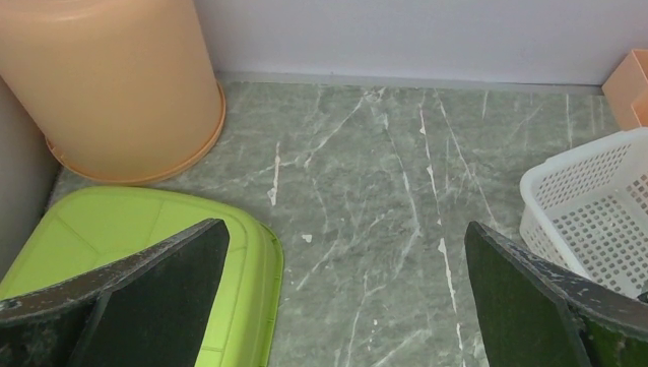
Tell me how far into the scene the point at column 411, row 82 sits, measured from the camera.
a. 28.6 inches
b. 16.5 inches
c. 5.5 inches
d. 9.5 inches
Answer:
a
Who is nearer to the camera, the point at column 551, row 324 or the point at column 282, row 304?
a. the point at column 551, row 324
b. the point at column 282, row 304
Answer:
a
Guess how far the point at column 447, row 225 is from the lens.
a. 36.8 inches
b. 14.7 inches
c. 58.2 inches
d. 23.2 inches
Answer:
d
